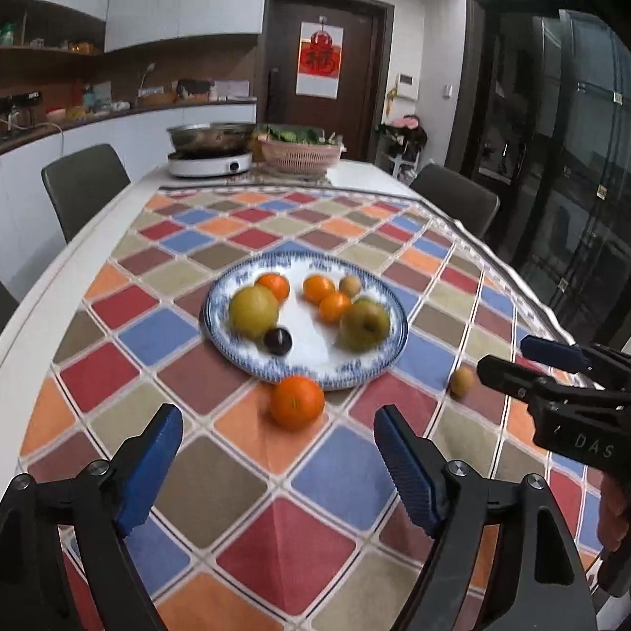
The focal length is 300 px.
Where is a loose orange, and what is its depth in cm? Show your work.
Location: (296, 402)
Opposite edges: (272, 420), (318, 385)
Size in pixels = sqrt((318 - 272)^2 + (420 - 385)^2) = 58 px
Actual size ≈ 4.2 cm
Depth = focal length * actual size / size in pixels = 300 * 4.2 / 58 = 21.7 cm
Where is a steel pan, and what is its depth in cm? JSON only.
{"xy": [208, 146], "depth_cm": 66.4}
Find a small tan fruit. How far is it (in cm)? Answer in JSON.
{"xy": [461, 382], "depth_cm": 24.0}
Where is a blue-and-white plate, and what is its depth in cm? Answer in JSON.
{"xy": [314, 332], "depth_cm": 30.1}
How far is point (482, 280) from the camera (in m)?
0.431
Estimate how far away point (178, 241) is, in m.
0.438
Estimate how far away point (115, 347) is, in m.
0.271
